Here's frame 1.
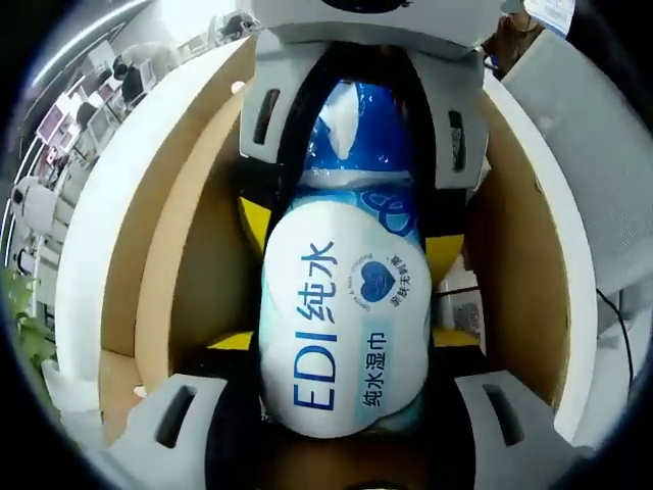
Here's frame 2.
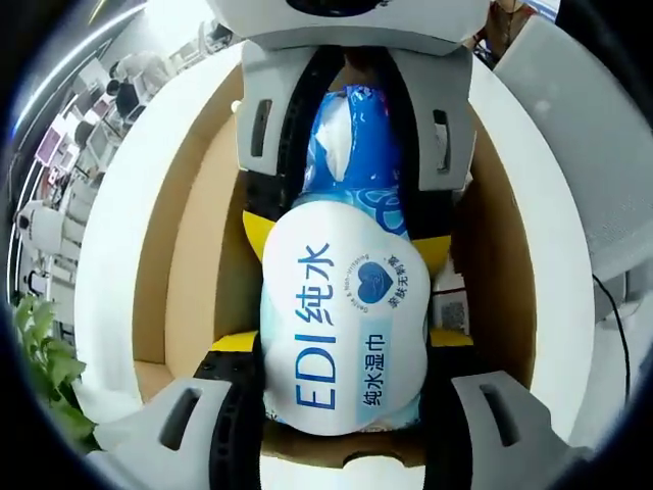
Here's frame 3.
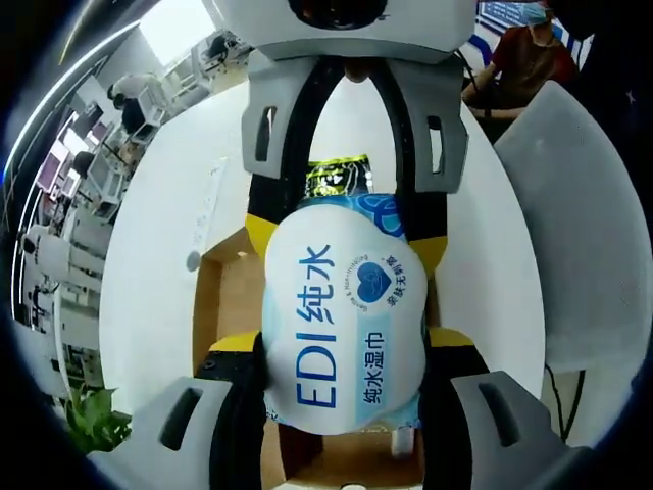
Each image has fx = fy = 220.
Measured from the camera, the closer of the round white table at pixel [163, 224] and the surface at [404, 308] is the surface at [404, 308].
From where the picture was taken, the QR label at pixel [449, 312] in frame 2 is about 4.8 in away.
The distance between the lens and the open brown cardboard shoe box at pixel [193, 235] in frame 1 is 2.9 in.
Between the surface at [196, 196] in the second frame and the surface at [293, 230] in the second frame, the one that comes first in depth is the surface at [293, 230] in the second frame.
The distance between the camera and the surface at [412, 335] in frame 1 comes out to 2.9 in.
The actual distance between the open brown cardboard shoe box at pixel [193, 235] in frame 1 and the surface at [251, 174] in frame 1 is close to 1.6 in.
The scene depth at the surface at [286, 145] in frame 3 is 3.5 in.
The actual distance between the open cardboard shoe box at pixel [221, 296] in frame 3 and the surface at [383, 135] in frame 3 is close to 15.7 in.
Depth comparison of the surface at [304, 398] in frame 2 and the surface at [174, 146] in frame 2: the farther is the surface at [174, 146] in frame 2.
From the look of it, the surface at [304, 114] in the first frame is 3.4 in from the camera.
